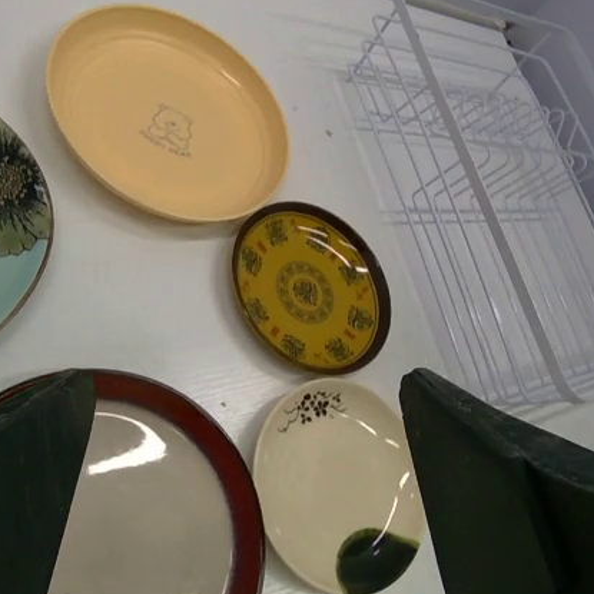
- Moving the patterned plate seen at (311, 288) horizontally to reach the orange-yellow plate seen at (161, 109): right or left?
(1) right
(2) left
- 2
- Could you check if the patterned plate seen at (311, 288) is to the left or right of the red-rimmed plate seen at (161, 557) in this image?
(1) right
(2) left
- 1
- Are the robot's fingers to the right of the cream plate seen at (342, 507)?
(1) No
(2) Yes
- 1
- On screen, must the patterned plate seen at (311, 288) move down or up to reach the red-rimmed plate seen at (161, 557)?
(1) up
(2) down
- 2
- Toward the cream plate seen at (342, 507) in the image: is the patterned plate seen at (311, 288) moved up or down?
(1) up
(2) down
- 2
